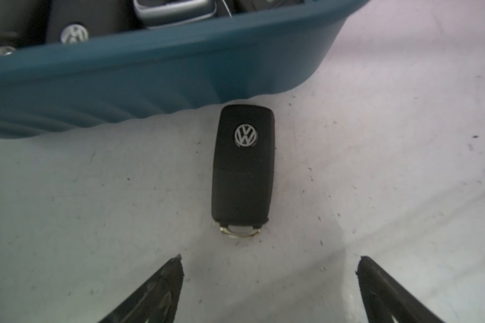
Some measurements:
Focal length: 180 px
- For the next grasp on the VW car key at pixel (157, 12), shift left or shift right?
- left
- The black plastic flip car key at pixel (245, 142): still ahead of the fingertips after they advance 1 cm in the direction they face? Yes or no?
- yes
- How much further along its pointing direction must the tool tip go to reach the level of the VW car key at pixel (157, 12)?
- ~42 mm
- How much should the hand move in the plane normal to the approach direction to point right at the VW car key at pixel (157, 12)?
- left: 48 mm, up: 108 mm
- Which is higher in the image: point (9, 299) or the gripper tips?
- the gripper tips
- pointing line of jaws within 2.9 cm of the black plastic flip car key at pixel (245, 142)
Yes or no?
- no
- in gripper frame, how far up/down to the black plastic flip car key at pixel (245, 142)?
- up: 53 mm
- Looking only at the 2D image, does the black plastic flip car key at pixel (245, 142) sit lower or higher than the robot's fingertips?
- higher
